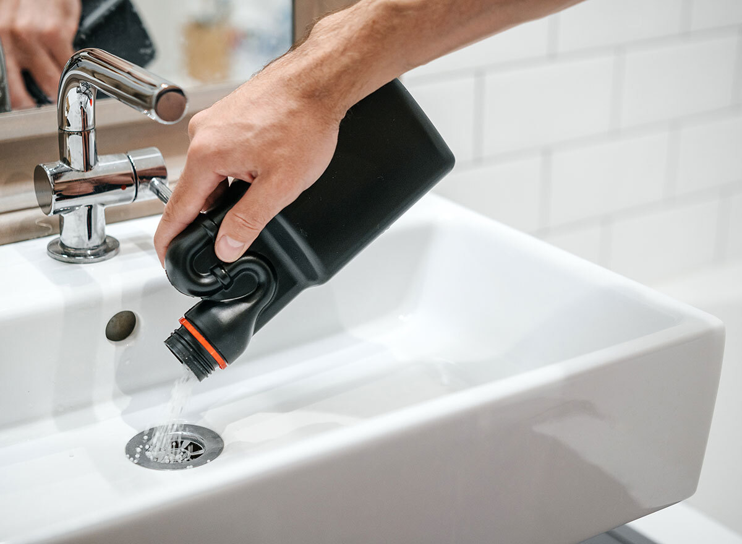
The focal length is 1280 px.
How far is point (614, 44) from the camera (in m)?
1.288
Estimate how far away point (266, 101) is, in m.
0.776
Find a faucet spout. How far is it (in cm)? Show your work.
Position in the image: (82, 159)
Edges: (72, 261), (125, 60)
Size in pixels = sqrt((125 - 72)^2 + (261 - 60)^2) = 208 px
Real size ≈ 14.8 cm
Depth = focal length * real size / size in pixels = 1280 * 14.8 / 208 = 91.1 cm
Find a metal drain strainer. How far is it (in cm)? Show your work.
Position in the image: (179, 447)
Edges: (126, 452), (223, 444)
Size in pixels = sqrt((223 - 126)^2 + (452 - 444)^2) = 97 px
Real size ≈ 6.8 cm
Depth = focal length * real size / size in pixels = 1280 * 6.8 / 97 = 89.7 cm
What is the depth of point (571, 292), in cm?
95.0
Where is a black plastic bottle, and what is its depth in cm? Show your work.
Position in the image: (305, 229)
Edges: (169, 347), (430, 122)
Size in pixels = sqrt((430 - 169)^2 + (347 - 122)^2) = 345 px
Real size ≈ 22.2 cm
Depth = focal length * real size / size in pixels = 1280 * 22.2 / 345 = 82.4 cm
